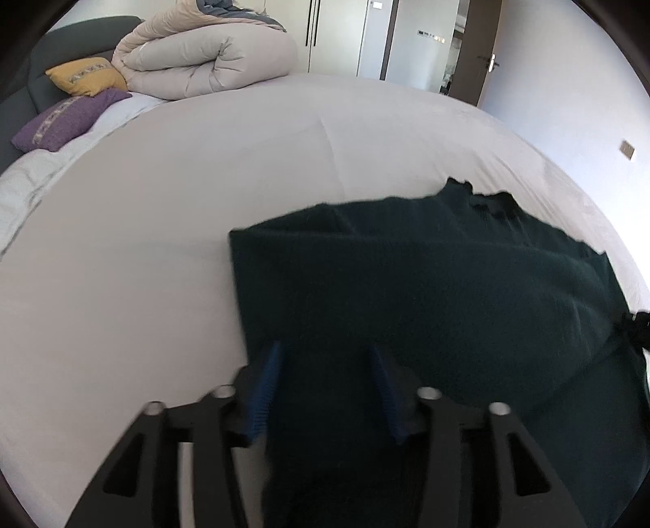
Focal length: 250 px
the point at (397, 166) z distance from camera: 29 centimeters
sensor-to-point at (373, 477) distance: 9 centimeters
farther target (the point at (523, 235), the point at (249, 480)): The point at (523, 235)
